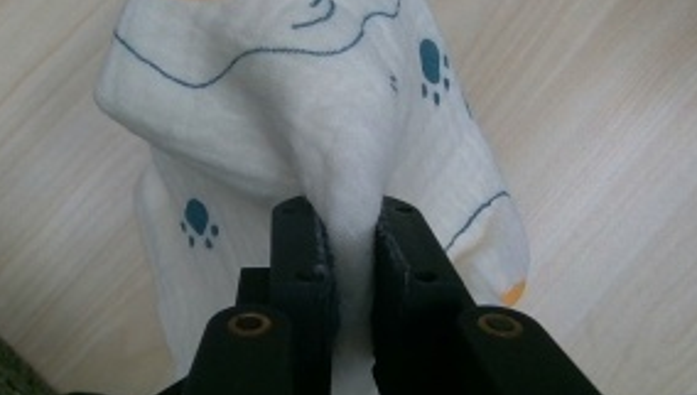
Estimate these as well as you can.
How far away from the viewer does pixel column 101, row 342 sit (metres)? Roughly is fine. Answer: 0.23
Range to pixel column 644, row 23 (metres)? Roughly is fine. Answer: 0.26
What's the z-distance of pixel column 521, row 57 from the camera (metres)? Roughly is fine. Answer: 0.25
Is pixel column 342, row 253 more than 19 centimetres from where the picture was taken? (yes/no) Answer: No
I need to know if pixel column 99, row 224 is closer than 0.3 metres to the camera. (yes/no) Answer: Yes
